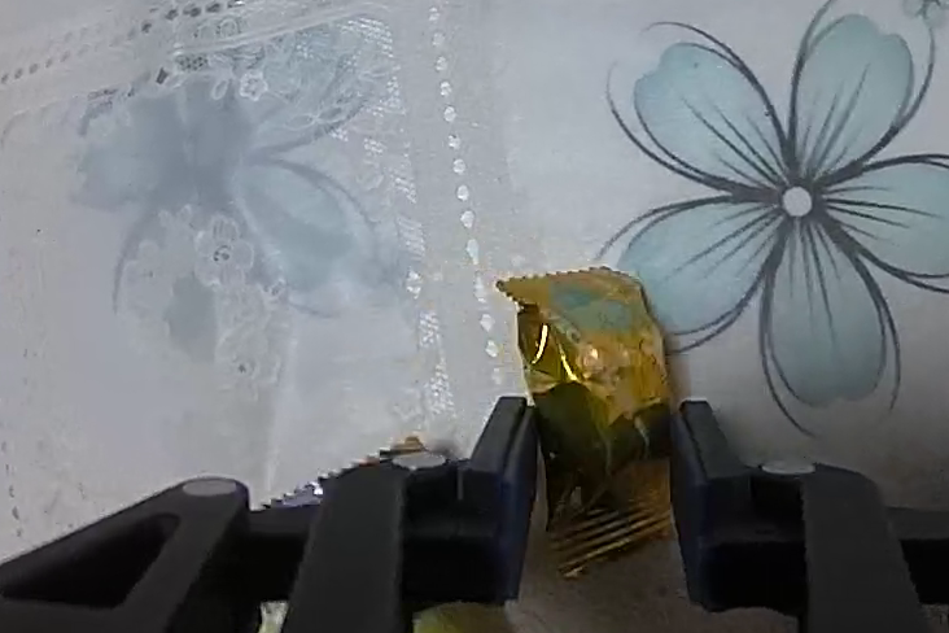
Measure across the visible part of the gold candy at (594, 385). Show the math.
Physical span ~ 4.5 cm
Edge pixels: (572, 271), (627, 550)
Span in the image = sqrt((627 - 572)**2 + (550 - 271)**2) = 284 px
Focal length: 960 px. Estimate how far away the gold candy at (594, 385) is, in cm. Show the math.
Depth = focal length * physical span / span in the image = 960 * 4.5 / 284 = 15.2 cm
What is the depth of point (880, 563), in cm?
7.7
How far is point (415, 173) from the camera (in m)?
0.189
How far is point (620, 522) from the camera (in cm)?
14.2
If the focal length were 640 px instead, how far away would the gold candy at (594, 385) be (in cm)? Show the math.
Depth = focal length * physical span / span in the image = 640 * 4.5 / 284 = 10.1 cm
